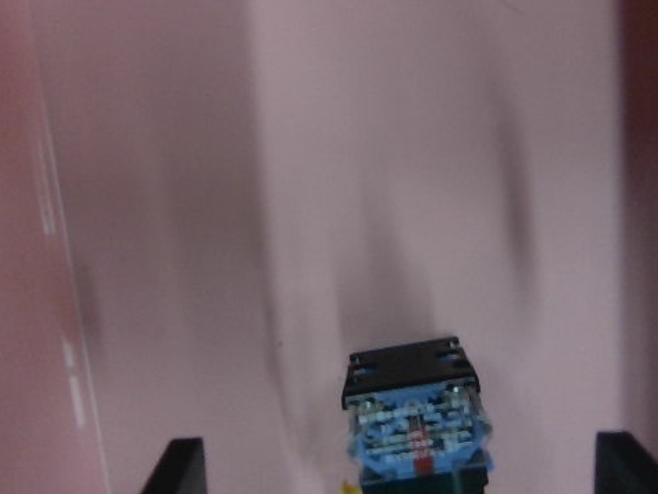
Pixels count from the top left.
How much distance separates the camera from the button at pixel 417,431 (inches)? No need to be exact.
6 inches

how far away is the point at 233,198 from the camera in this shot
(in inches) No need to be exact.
7 inches

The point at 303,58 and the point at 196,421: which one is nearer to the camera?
The point at 303,58

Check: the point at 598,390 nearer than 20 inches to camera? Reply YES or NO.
YES

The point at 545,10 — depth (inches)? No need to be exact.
6 inches

